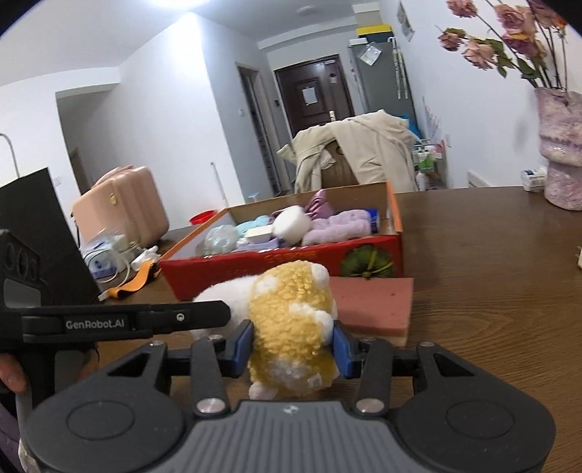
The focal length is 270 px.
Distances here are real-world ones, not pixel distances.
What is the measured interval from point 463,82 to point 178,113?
2.783 meters

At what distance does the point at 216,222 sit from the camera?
0.499 m

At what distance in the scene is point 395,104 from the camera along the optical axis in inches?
92.64

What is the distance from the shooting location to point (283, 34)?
126.60 inches

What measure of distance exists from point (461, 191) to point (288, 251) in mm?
458

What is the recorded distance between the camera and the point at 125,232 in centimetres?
61.9

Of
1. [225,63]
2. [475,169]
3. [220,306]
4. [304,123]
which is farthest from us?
[304,123]

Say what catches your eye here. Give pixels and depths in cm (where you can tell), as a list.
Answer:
- beige coat (353,153): 101.3 cm
- black paper bag (36,233)
- orange strap (135,280): 49.2 cm
- pink sponge block (371,302): 23.2 cm

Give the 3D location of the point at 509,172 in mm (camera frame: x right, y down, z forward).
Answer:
(769, -321, 694)

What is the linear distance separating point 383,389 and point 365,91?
9.975 feet

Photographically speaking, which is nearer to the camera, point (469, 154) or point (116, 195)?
point (116, 195)

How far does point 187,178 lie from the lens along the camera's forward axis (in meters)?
2.911

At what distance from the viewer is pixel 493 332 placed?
0.621ft

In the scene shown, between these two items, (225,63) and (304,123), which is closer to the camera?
(225,63)

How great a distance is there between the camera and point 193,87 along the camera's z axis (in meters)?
2.321

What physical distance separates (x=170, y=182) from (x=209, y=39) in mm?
1846

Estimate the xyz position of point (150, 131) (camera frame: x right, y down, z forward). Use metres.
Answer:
(-1.741, -1.599, 2.695)

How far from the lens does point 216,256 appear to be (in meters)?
0.323
